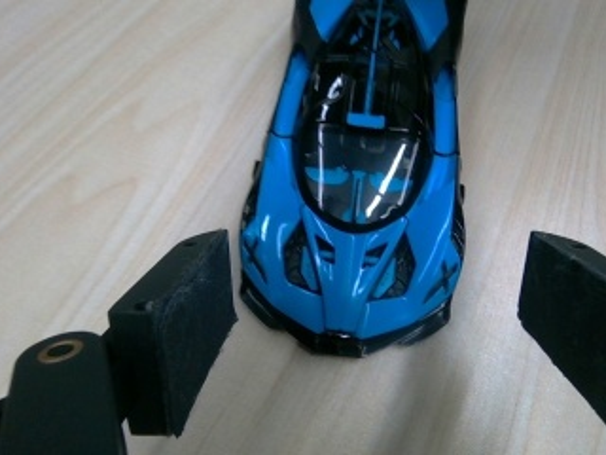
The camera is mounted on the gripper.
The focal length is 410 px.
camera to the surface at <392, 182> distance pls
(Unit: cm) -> About 12.5 cm from the camera.
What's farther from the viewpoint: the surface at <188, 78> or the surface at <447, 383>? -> The surface at <188, 78> is farther.
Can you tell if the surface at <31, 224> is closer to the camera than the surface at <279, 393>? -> no
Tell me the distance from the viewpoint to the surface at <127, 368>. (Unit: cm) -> About 6.5 cm.
